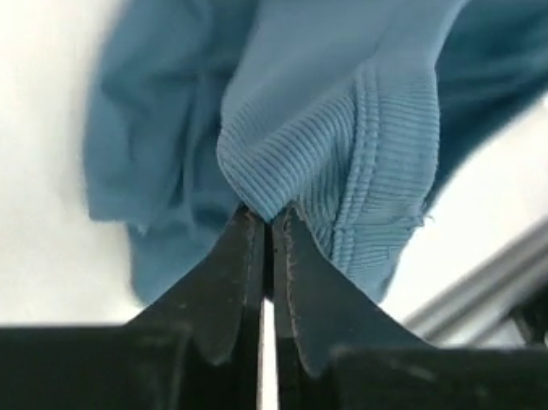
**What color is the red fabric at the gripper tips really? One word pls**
Blue

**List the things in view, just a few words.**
blue cloth, gripper fingers, white surface

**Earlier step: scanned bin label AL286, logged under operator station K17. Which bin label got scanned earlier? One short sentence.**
The scanned bin label was AL286.

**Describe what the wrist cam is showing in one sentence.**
Dark gripper fingers are at a bunched-up piece of fabric with a ribbed section, over a pale surface.

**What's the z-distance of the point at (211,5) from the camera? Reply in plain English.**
Relative to the camera, the point at (211,5) sits at a depth of 14.9 in.

